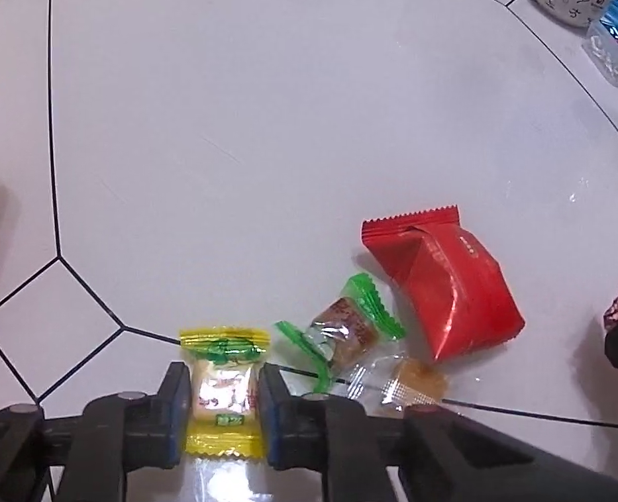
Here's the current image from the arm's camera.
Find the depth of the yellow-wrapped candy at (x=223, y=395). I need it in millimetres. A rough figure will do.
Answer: About 156 mm from the camera.
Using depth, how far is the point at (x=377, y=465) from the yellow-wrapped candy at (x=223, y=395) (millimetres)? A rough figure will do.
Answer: Roughly 89 mm.
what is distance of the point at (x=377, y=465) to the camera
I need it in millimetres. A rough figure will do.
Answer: It's about 77 mm away.
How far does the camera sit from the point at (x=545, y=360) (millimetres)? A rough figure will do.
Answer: Maybe 199 mm.
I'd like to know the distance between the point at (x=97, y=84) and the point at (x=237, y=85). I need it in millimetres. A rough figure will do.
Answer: 78 mm or so.
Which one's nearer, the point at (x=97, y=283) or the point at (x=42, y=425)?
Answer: That's the point at (x=42, y=425).
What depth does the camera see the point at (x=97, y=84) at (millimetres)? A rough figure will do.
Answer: The camera is 244 mm from the point at (x=97, y=84).
